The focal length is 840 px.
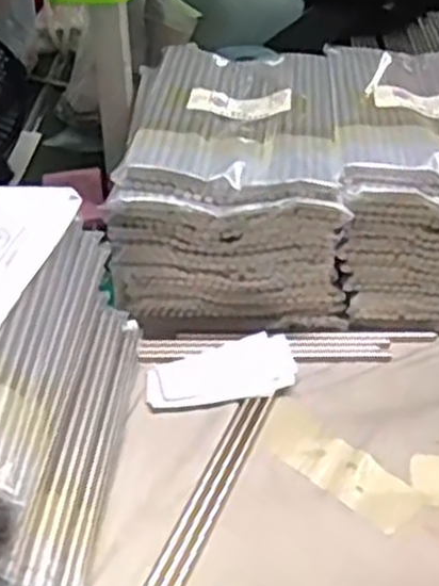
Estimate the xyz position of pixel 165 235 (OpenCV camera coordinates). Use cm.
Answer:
(-4.4, -4.7, 68.4)

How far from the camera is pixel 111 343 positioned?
2.193 ft

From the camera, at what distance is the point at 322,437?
0.671 meters

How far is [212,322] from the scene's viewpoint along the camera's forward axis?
0.759m

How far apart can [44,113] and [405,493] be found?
69.0 centimetres

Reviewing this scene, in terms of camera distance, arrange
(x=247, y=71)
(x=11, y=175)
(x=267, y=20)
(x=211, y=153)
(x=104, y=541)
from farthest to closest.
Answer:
(x=267, y=20) > (x=11, y=175) > (x=247, y=71) > (x=211, y=153) > (x=104, y=541)

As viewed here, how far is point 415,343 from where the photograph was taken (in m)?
0.751

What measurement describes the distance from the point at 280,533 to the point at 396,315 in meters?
0.228

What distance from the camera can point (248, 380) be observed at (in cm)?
71.0

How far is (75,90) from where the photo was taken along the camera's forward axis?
95.7 centimetres

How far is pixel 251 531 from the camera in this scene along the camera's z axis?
0.614 m

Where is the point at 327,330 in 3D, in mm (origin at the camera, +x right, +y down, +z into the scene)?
(95, 32, 757)

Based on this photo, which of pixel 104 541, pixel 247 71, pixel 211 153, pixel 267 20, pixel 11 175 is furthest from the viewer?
pixel 267 20

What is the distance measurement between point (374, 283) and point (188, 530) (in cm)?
25.6

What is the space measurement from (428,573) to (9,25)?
83.9 cm

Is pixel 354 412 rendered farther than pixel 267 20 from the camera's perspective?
No

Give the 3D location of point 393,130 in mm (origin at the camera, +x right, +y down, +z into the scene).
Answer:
(147, -137, 698)

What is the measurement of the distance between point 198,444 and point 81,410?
117 mm

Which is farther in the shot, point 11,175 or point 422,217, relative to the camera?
point 11,175

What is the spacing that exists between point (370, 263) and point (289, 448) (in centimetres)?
16.7

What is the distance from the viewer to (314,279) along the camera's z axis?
0.726m

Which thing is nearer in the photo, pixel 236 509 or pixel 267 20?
pixel 236 509

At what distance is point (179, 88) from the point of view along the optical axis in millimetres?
785
